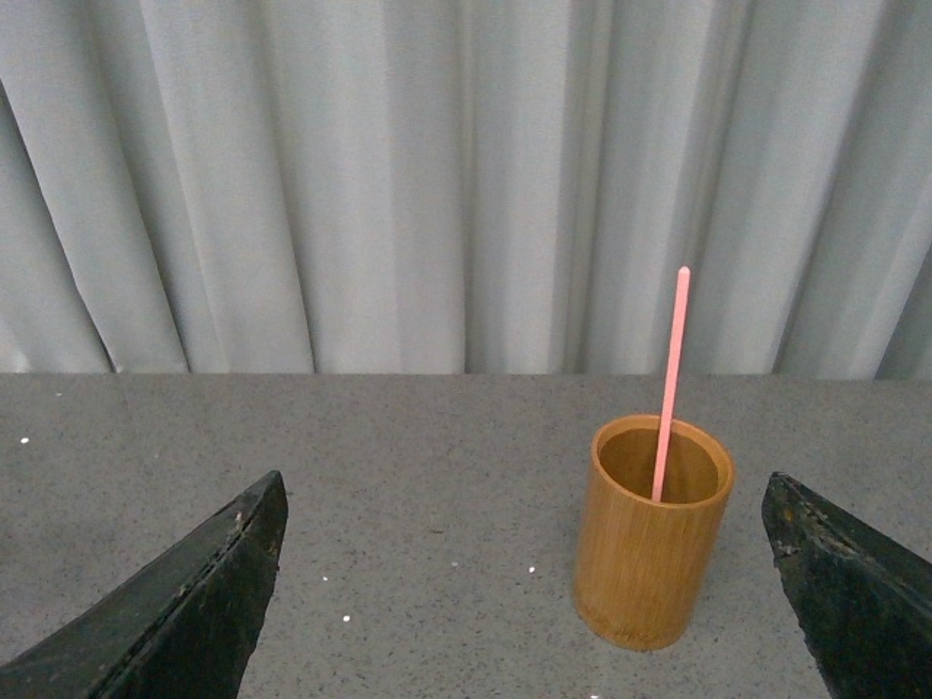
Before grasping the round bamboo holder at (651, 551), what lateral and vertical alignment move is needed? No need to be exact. right 10 centimeters, then down 19 centimeters
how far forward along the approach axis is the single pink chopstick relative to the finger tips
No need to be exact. ~23 centimeters
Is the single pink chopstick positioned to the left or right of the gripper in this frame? right
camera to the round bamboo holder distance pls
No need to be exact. ~32 centimeters
